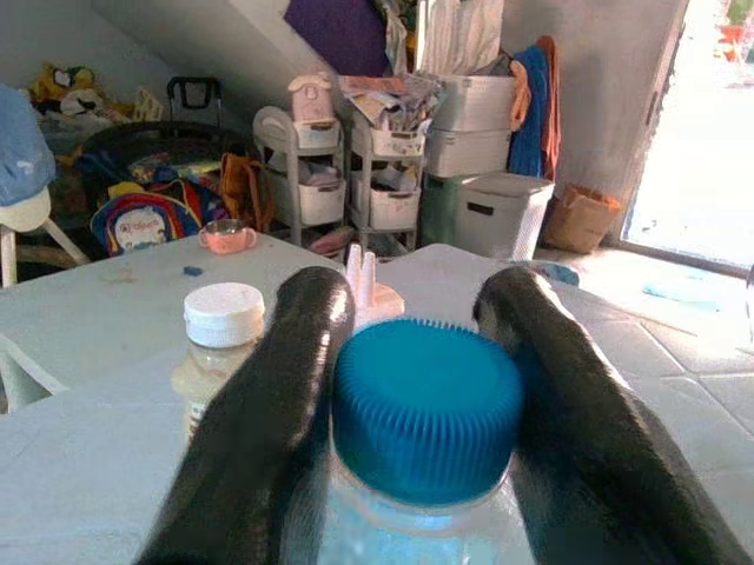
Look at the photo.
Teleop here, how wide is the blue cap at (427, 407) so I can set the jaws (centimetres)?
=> 2.8 centimetres
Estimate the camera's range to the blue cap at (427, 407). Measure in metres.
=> 0.068 metres
